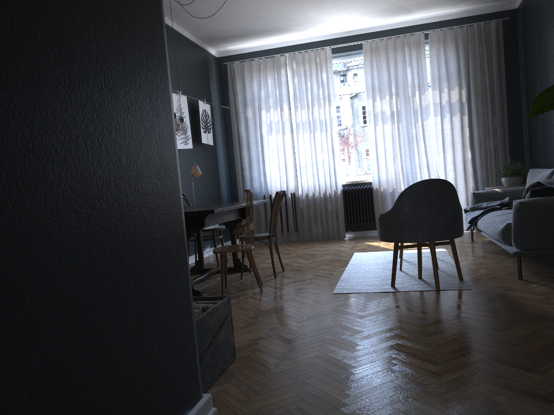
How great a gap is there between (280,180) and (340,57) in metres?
2.08

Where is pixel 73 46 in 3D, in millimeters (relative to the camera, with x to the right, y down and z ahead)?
(-522, -432, 1230)

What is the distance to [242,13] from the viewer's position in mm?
5875

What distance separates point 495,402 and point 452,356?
0.46 meters

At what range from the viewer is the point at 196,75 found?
261 inches

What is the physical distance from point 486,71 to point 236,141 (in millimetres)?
3627

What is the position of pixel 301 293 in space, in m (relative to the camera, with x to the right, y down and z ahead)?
(0.19, 0.62, 3.76)

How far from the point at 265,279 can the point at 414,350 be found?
2282 millimetres

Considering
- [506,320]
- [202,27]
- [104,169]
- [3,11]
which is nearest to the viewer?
[3,11]

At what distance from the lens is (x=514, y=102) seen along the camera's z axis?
21.4 feet

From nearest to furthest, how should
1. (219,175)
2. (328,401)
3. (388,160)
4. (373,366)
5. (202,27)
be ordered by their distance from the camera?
(328,401) → (373,366) → (202,27) → (388,160) → (219,175)

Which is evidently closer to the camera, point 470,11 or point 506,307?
point 506,307

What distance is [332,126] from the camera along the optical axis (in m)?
6.93

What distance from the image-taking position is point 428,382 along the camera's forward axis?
6.42ft

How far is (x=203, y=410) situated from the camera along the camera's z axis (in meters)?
1.77

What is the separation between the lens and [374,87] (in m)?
6.74

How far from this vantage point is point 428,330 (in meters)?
2.61

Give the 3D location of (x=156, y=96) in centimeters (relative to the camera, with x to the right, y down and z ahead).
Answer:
(-41, -41, 165)

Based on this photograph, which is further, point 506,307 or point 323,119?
point 323,119

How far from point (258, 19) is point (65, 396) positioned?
5.82m

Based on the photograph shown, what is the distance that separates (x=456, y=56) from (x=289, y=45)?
7.85 ft

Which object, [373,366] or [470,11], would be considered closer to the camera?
[373,366]

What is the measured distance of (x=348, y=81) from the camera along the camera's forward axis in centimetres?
725
